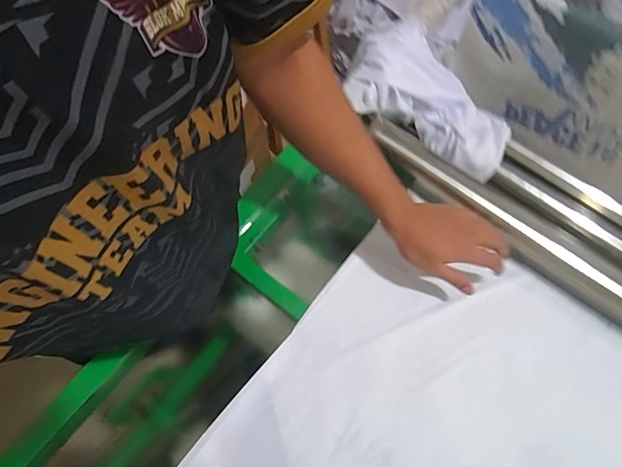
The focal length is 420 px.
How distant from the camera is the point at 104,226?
28.8 centimetres

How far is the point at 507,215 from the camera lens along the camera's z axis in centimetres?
69.7

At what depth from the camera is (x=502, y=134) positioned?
853 millimetres

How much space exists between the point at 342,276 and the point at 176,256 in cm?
32.3

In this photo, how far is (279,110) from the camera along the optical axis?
19.23 inches

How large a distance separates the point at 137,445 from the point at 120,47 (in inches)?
31.95

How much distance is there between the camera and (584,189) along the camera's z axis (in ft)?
2.727

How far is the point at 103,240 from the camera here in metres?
0.293

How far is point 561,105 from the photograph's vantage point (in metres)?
0.931

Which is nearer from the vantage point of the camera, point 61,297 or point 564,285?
point 61,297

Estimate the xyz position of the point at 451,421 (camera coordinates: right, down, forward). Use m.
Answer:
(0.200, 0.268, 0.578)

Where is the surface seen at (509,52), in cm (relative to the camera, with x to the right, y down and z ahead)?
(40.9, -37.0, 91.3)

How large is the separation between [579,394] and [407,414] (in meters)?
0.237

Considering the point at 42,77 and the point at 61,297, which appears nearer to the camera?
the point at 42,77

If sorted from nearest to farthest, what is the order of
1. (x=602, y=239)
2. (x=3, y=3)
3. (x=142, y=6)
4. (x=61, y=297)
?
(x=3, y=3), (x=142, y=6), (x=61, y=297), (x=602, y=239)

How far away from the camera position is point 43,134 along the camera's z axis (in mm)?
210

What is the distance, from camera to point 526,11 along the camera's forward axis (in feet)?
2.770

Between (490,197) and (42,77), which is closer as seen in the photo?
(42,77)

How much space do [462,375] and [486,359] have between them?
0.044m

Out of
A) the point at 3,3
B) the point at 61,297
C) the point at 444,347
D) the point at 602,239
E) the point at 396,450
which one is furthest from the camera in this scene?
the point at 602,239

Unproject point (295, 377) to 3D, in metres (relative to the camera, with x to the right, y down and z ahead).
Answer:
(-0.023, 0.212, 0.594)

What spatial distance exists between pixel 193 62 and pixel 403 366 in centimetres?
51.1

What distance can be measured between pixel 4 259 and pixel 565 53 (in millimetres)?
980
